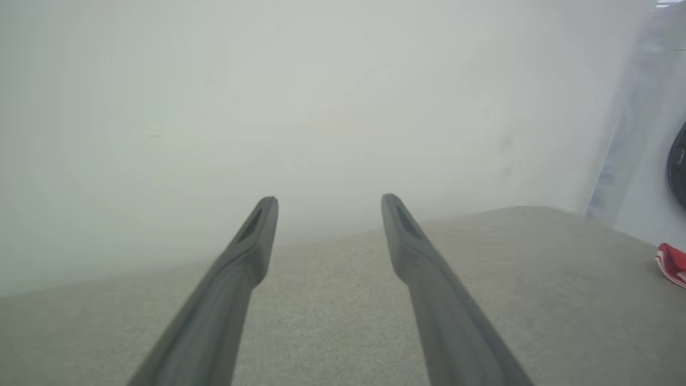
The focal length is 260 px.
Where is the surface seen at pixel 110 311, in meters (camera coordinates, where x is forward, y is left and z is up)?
(0.280, 0.261, -0.143)

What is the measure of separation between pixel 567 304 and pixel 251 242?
371 mm

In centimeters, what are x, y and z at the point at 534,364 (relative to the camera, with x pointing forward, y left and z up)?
(22.2, -16.8, -16.1)

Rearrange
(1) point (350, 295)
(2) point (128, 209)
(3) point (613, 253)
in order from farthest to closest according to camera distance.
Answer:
1. (2) point (128, 209)
2. (3) point (613, 253)
3. (1) point (350, 295)

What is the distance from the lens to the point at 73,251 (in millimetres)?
457

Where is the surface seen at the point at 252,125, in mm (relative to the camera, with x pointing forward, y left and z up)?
(491, 171, 108)

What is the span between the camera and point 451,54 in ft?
1.894

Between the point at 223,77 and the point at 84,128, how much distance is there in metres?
0.238

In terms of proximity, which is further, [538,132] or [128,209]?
[538,132]

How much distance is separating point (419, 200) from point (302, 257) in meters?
0.393

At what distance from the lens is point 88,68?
386mm

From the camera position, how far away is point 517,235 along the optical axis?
43.8 centimetres

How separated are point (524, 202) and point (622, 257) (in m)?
0.452

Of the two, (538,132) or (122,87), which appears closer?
(122,87)

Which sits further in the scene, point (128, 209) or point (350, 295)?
point (128, 209)

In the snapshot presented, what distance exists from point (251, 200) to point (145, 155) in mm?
198

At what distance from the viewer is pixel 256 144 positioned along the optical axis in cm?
50.4

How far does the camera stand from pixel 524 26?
61.6 cm

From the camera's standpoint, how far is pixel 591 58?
27.82 inches

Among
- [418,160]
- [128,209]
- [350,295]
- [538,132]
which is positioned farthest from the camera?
[538,132]

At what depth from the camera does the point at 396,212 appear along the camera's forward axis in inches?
3.73

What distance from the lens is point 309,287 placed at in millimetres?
315

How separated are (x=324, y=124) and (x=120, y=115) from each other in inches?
13.69
